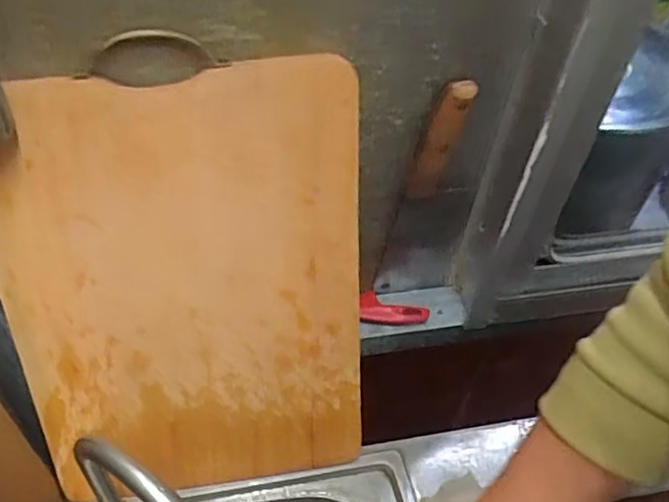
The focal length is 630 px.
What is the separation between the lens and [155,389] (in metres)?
0.58

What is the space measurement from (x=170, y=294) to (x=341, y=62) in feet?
0.79

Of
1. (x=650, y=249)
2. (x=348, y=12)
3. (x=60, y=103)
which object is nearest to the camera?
(x=60, y=103)

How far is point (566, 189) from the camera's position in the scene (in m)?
0.64

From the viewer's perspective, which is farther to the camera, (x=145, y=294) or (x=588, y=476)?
(x=145, y=294)

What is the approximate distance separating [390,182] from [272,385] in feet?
0.77

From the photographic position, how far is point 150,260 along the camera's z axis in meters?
0.53

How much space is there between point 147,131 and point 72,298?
0.537 ft

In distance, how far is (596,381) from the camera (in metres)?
0.42

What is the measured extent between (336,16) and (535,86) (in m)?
0.22

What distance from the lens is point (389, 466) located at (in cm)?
69.2

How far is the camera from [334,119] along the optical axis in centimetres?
52.4

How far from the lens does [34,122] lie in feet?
1.50

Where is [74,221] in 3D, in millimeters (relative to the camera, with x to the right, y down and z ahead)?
(-208, -23, 498)

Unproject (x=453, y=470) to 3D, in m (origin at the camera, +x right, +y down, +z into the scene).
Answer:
(0.131, 0.244, 0.688)

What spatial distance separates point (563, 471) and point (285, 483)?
327 mm

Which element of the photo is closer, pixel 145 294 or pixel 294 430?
pixel 145 294

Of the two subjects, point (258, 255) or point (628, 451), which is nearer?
point (628, 451)

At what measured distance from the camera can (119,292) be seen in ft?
1.76

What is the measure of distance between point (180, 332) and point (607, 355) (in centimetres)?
35.3

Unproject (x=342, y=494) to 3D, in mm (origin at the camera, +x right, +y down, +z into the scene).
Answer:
(8, 270, 675)

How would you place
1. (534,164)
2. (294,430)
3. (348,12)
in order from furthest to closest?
(294,430) → (534,164) → (348,12)

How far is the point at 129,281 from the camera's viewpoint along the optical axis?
53.4 centimetres
